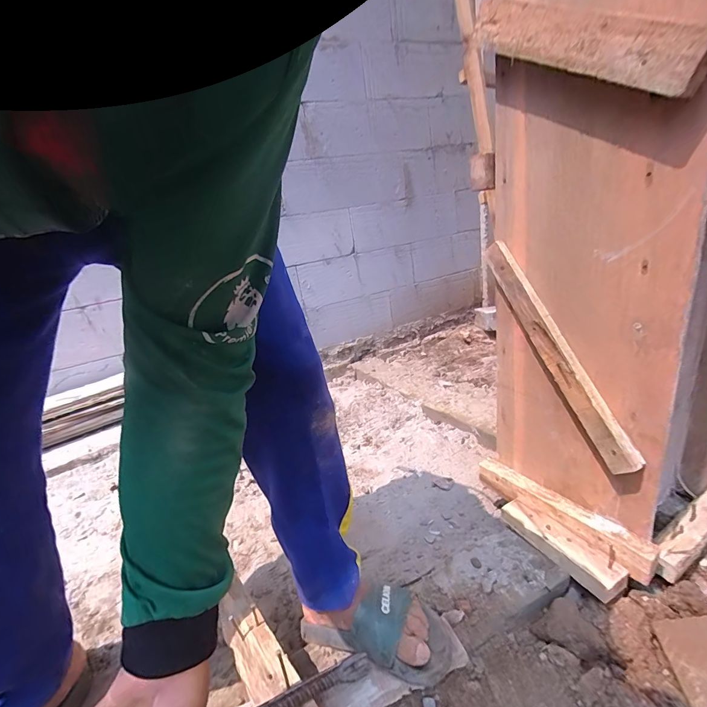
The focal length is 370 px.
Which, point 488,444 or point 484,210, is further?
point 484,210

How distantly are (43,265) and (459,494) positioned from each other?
3.129ft

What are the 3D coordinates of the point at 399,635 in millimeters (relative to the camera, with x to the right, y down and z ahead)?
(65, 393, 492)

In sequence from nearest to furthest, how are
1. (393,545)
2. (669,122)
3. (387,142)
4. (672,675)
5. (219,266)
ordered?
(219,266)
(669,122)
(672,675)
(393,545)
(387,142)

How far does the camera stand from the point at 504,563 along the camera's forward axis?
26.04 inches

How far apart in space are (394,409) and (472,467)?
449mm

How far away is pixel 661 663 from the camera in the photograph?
20.11 inches

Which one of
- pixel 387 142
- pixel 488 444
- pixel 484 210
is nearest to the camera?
pixel 488 444

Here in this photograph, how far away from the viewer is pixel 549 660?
0.522 metres

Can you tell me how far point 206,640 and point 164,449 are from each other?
0.624ft

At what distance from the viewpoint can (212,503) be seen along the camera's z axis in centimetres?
28.7

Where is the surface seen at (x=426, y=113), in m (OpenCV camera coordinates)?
(0.324, -1.054, 1.658)

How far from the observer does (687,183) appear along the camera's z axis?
1.350 ft

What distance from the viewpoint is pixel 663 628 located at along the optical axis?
54.3 cm

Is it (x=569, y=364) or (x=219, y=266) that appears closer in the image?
(x=219, y=266)

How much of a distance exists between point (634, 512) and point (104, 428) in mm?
1311

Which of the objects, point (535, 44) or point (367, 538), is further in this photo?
point (367, 538)

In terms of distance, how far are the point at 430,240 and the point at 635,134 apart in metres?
1.448

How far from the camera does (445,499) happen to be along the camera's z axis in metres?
0.940

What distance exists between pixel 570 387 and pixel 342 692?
0.548 meters

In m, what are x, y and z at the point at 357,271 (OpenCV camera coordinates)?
(0.020, -0.384, 1.758)

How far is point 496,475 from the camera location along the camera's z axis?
0.803 metres

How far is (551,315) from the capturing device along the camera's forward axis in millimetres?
612
